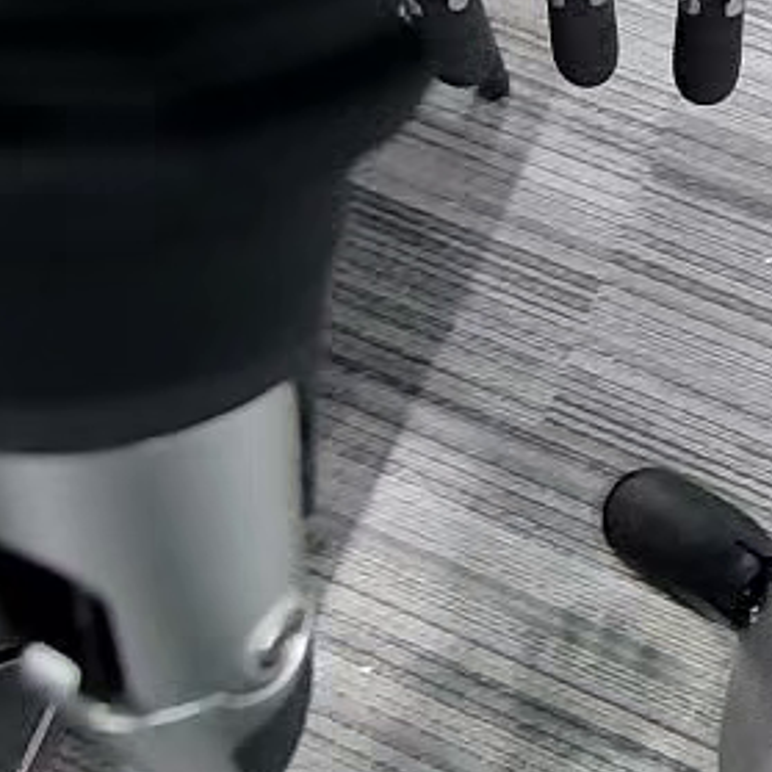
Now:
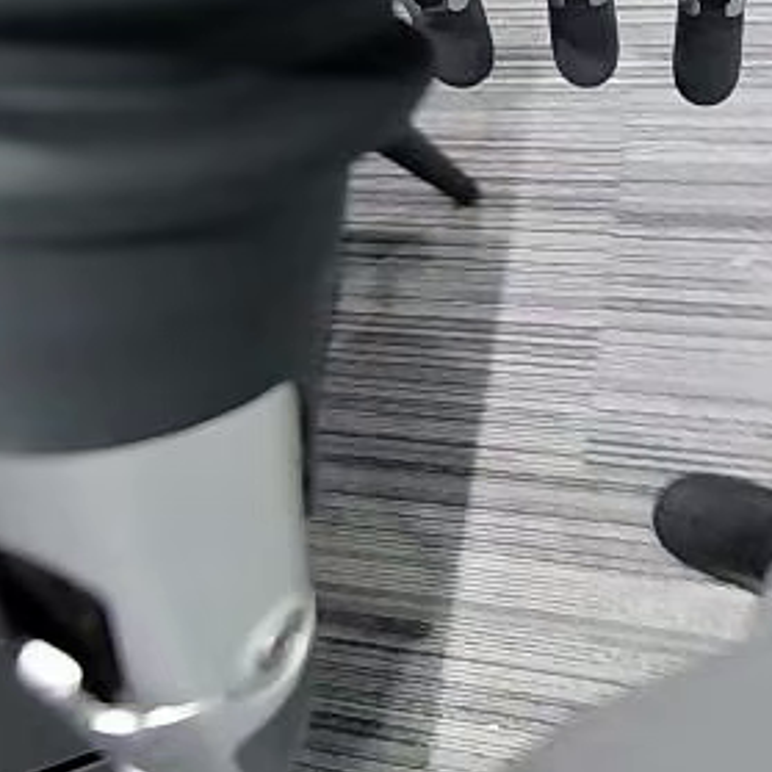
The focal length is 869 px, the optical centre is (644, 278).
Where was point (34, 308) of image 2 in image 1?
on the gripper
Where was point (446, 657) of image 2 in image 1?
[334, 581]
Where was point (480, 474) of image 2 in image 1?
[425, 397]
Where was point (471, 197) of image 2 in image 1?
[499, 94]
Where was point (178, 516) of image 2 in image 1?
on the gripper
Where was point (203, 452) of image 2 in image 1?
on the gripper
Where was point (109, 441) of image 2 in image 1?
on the gripper
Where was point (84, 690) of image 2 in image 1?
on the gripper
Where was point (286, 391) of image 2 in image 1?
on the gripper
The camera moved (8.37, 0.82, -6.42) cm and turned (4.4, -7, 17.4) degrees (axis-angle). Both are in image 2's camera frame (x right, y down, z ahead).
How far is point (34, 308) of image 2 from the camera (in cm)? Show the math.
Same point in image 1: it moves with the camera, so can't triangulate
Depth by eye ≈ 5.1 cm
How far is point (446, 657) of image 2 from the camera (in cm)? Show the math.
Same point in image 1: (334, 581)
Lens distortion: small
Without the rotation = (334, 581) rotated by (-4.4, 7, -17.4) degrees = (553, 711)
Shift in x = 553 − 446 = 107 px
Pixels from centre = 553 − 644 = -91 px
Depth = (focal length × move right − pixels from centre × move ahead) / shift = (869 × 8.37 − (-91) × (-6.42)) / 107 = (7273.53 − 584.22) / 107 = 6689.31 / 107 = 62.5 cm
